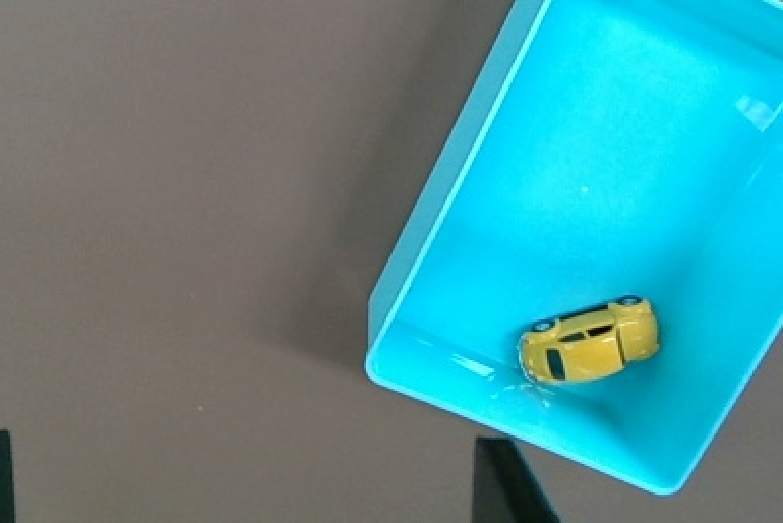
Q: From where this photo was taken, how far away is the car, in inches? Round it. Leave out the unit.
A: 23
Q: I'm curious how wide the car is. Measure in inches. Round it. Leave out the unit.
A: 2
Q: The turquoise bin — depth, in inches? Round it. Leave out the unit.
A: 23
